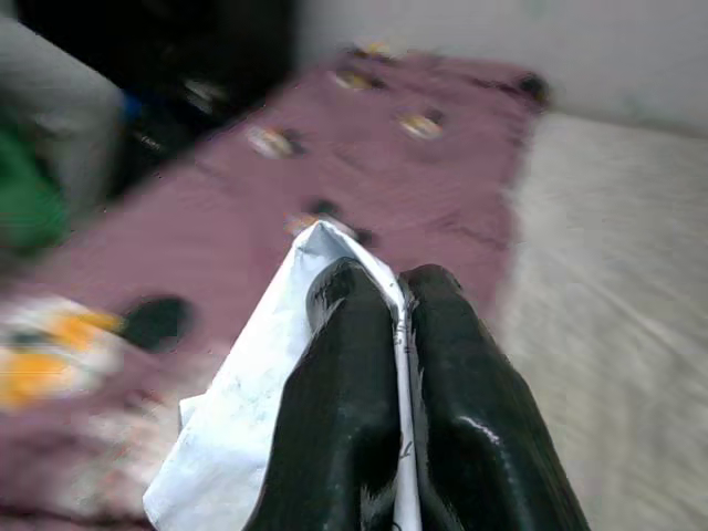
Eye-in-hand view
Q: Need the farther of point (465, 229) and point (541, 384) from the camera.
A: point (465, 229)
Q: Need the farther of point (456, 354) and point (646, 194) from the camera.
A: point (646, 194)
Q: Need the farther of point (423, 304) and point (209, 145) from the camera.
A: point (209, 145)
